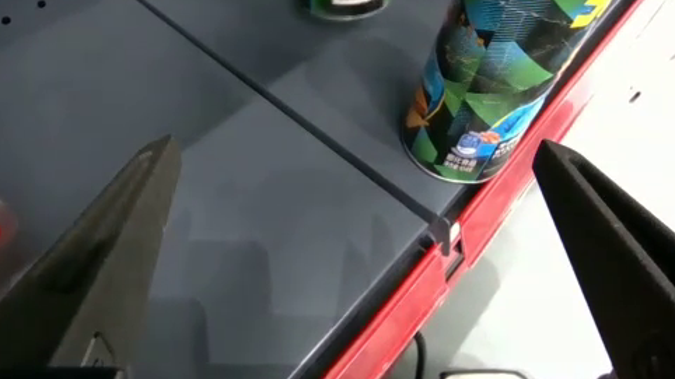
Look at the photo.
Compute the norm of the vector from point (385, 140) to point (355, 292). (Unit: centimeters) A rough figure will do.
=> 10
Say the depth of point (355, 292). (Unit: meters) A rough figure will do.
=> 0.23
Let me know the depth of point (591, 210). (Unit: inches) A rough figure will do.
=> 4
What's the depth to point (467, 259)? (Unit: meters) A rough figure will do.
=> 0.28
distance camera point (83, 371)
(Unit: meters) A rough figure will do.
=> 0.06
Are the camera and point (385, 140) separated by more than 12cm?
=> Yes.
